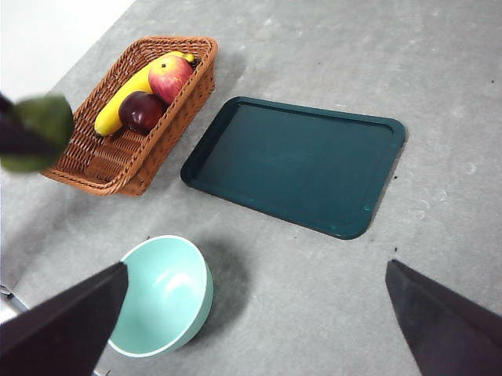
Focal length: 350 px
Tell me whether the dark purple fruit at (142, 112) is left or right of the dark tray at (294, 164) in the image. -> left
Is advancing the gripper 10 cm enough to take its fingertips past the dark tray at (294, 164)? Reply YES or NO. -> NO
